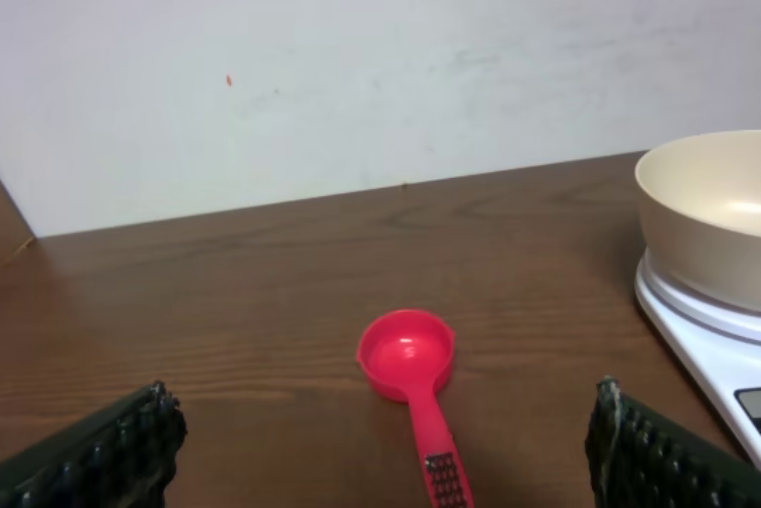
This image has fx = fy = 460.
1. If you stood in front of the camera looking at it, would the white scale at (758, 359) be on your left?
yes
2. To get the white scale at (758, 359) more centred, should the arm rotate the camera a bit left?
no
